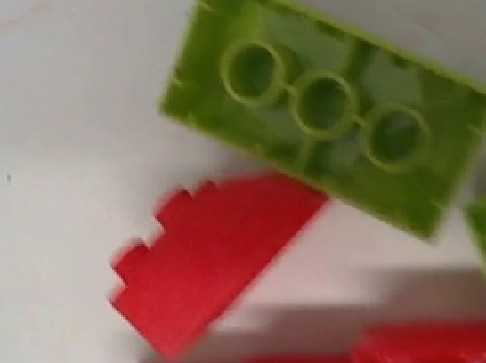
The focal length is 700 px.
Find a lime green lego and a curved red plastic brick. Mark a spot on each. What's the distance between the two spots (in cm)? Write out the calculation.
Lime green lego: pixel (349, 114), depth ≈ 13.8 cm
Curved red plastic brick: pixel (226, 228), depth ≈ 14.0 cm
Offset across the image ≈ 3.3 cm
Depth offset = 14.0 - 13.8 = 0.2 cm
Straight-line distance = √(offset across the image² + depth offset²) = √(3.3² + 0.2²) = 3.3 cm
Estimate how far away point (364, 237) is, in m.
0.166
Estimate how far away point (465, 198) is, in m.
0.158
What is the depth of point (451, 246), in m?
0.161
